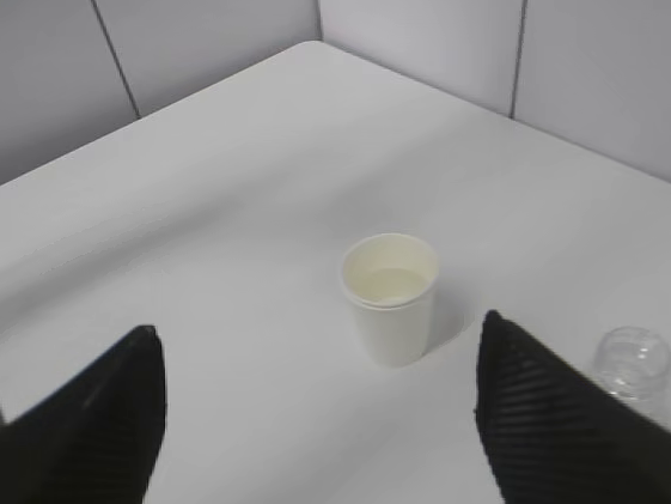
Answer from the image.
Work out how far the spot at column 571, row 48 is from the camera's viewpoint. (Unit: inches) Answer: 23.9 inches or so.
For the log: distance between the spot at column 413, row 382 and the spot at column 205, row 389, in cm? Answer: ~17.2 centimetres
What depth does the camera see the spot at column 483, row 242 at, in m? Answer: It's roughly 0.570 metres from the lens.
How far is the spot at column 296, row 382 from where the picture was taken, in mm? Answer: Roughly 484 millimetres.
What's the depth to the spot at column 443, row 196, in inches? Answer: Approximately 24.8 inches.
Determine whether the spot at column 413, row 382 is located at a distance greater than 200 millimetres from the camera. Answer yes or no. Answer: yes
